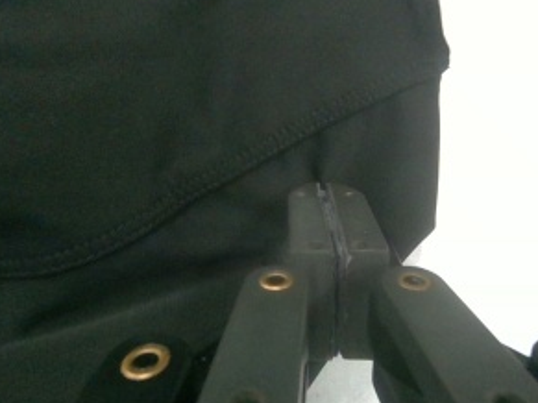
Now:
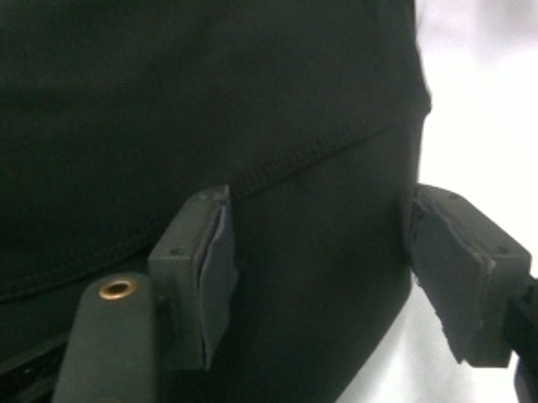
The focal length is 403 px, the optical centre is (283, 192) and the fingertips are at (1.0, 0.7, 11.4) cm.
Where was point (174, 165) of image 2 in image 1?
[188, 130]
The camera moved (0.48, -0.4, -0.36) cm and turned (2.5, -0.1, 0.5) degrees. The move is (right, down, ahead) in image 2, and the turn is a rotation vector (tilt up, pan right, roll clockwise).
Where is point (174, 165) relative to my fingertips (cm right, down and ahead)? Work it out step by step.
Same point in image 1: (188, 130)
Lens distortion: small
Without the rotation = (188, 130) rotated by (-2.5, 0.1, -0.5) degrees = (189, 149)
Disparity in y = 149 - 165 = -16 px
Pixels from centre = 149 - 192 = -43 px
Depth = (focal length * move down - pixels from centre * move ahead) / disparity = (403 * (-0.4) - (-43) * (-0.36)) / (-16) = (-161.2 - 15.48) / (-16) = -176.68 / (-16) = 11.0 cm
Right of the camera = (x - centre x) * depth / focal length = (174 - 283) * 11.0 / 403 = -3.0 cm
Down from the camera = (y - centre y) * depth / focal length = (165 - 192) * 11.0 / 403 = -0.7 cm
From the fingertips = (right, down, depth) - fingertips = (-3.0, -0.7, 11.0) - (1.0, 0.7, 11.4) = (-4.0, -1.4, -0.4) cm
Would the fingertips close on that exact spot? maybe
